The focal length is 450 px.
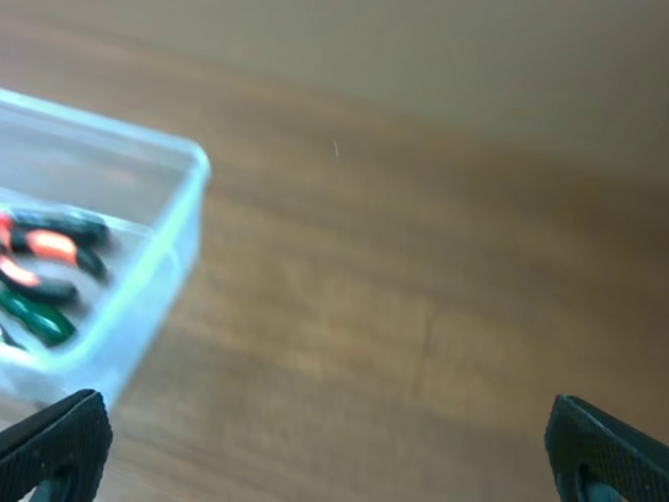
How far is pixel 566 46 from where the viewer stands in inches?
19.63

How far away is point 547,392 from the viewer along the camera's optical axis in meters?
0.36

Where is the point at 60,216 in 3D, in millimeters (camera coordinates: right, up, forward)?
(-228, 28, 370)

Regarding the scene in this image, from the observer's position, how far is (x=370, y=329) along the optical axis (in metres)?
0.37

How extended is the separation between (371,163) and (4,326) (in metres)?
0.38

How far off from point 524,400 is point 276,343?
19.6 centimetres

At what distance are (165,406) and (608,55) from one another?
55.8 cm

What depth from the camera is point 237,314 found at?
0.35 meters

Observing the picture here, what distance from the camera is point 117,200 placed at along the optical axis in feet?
1.27

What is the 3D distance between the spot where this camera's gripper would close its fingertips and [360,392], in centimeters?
24.6

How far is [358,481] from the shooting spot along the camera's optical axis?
0.950 feet

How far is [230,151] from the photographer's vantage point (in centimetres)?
48.8

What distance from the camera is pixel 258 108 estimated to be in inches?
21.78

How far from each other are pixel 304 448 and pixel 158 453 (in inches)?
3.62

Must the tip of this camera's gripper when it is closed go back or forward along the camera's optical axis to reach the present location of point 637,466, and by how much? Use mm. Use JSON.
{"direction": "back", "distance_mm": 26}

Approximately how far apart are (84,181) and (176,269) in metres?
0.11

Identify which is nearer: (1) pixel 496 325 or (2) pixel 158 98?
(1) pixel 496 325

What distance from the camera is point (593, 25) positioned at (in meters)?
0.48

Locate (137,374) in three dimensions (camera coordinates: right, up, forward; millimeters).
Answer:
(-136, -85, 310)

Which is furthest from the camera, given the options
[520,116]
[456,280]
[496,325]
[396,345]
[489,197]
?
[520,116]

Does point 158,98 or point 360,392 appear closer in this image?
point 360,392

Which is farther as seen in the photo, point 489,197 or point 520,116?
point 520,116

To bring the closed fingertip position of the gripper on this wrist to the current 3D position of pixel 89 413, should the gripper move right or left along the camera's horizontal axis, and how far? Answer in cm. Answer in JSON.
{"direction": "left", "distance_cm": 4.6}

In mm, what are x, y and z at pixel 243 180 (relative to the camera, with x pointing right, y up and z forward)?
(-93, 72, 460)

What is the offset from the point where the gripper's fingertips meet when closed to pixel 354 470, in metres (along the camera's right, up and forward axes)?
(0.015, -0.108, 0.199)

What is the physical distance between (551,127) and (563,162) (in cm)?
5.5

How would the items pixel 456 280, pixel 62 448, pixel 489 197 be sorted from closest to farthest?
pixel 62 448 < pixel 456 280 < pixel 489 197
